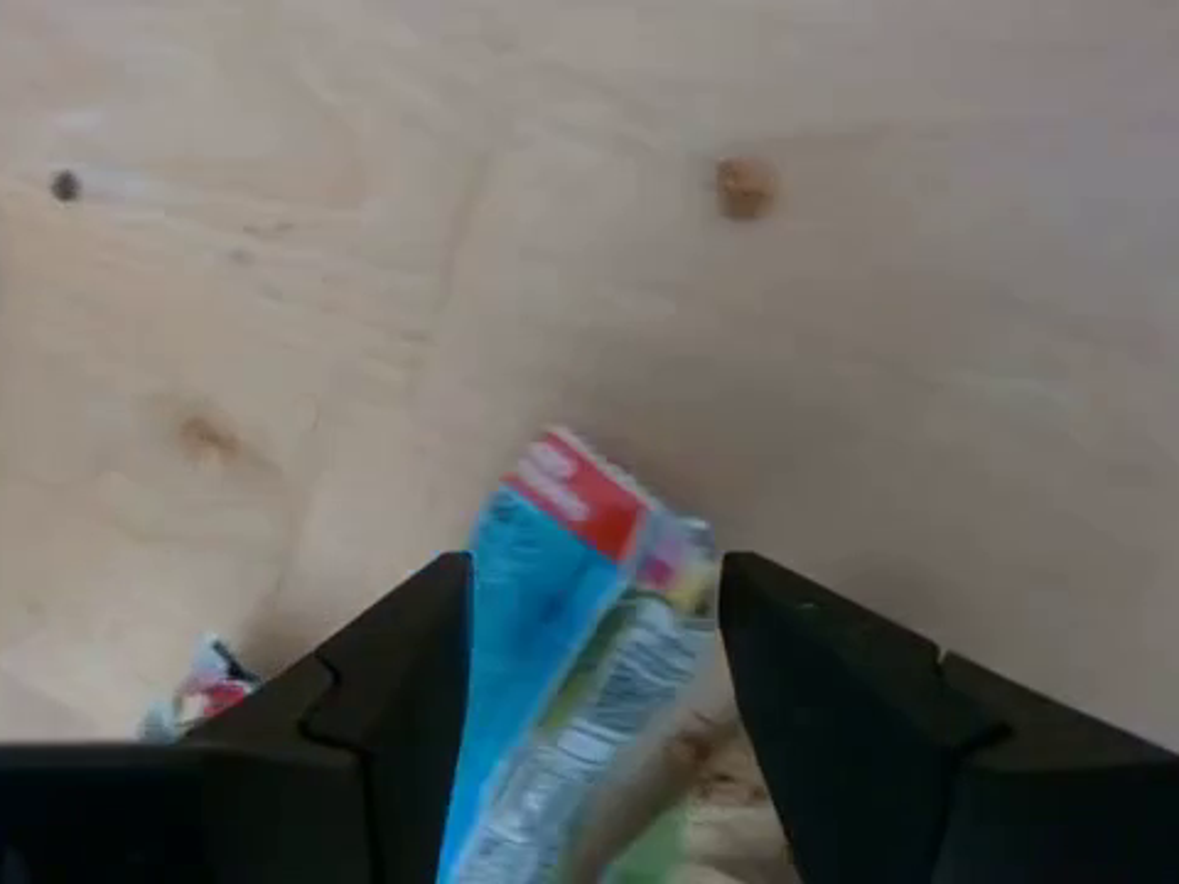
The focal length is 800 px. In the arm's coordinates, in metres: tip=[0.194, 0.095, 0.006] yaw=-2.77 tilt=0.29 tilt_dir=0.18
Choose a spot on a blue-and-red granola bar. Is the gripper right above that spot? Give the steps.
Blue-and-red granola bar: at (575, 615)
Going straight down, the gripper lands at: (606, 568)
Gap right in the image ≈ -0.004 m
Gap up in the image ≈ -0.007 m
Image right, in the arm's axes = (cos(yaw), sin(yaw)) = (cos(-2.77), sin(-2.77)) = (-0.932, -0.363)
Image up, in the arm's axes = (-sin(yaw), cos(yaw)) = (0.363, -0.932)
Move = gap right × image right + gap up × image up = -0.004 × (-0.932, -0.363) + (-0.007) × (0.363, -0.932) = (0.001, 0.008) m
Goal = tip + move = (0.194, 0.095) + (0.001, 0.008) = (0.195, 0.103) m
Distance to move = √(0.001² + 0.008²) = 0.008 m
Lined up (within 0.02 m)? 0.008 < 0.02, so yes
